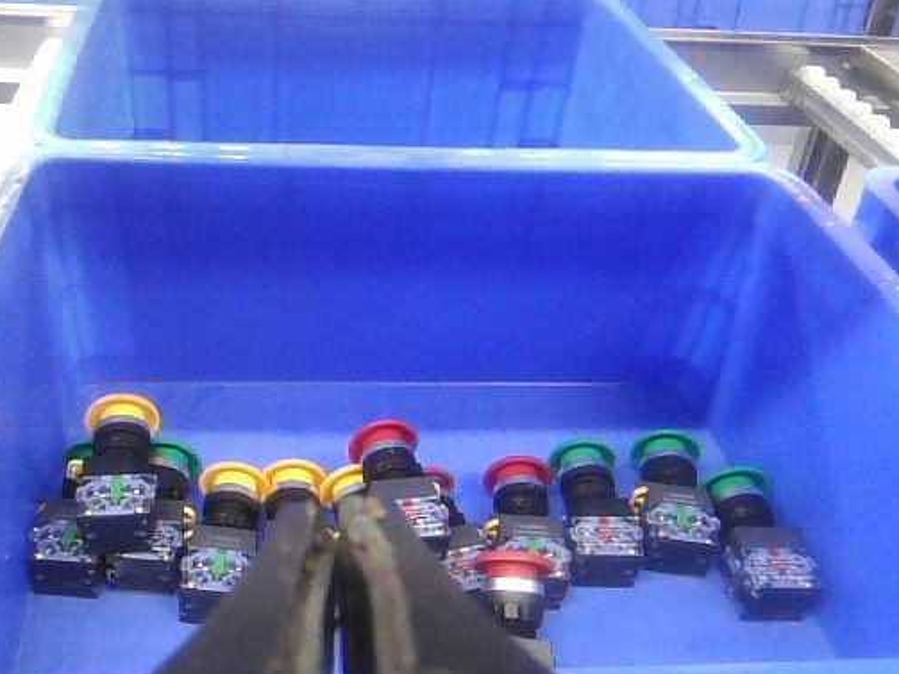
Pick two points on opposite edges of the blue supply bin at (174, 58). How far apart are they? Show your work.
True span: about 42.9 cm
Edges: (58, 60), (701, 81)
Apparent span = sqrt((701 - 58)^2 + (81 - 60)^2) = 643 px
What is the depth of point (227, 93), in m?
0.774
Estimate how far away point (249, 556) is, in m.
0.430
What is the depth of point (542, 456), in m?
0.533
